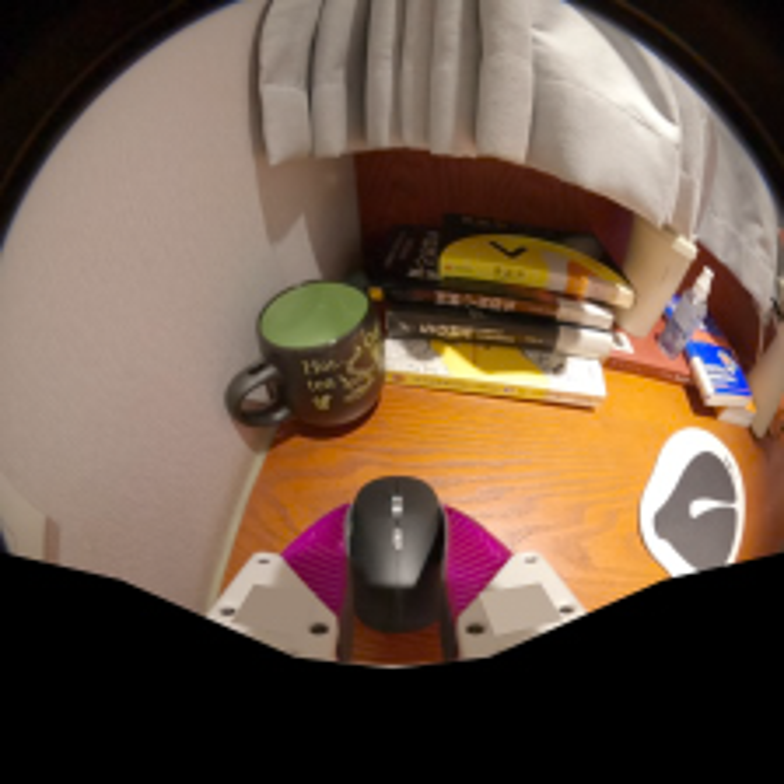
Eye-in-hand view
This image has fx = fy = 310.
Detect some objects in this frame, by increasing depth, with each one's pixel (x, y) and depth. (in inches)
1. black mug: [320, 341]; 7.1 in
2. book: [509, 372]; 10.0 in
3. book: [400, 320]; 10.6 in
4. book: [470, 246]; 10.7 in
5. book: [407, 267]; 11.1 in

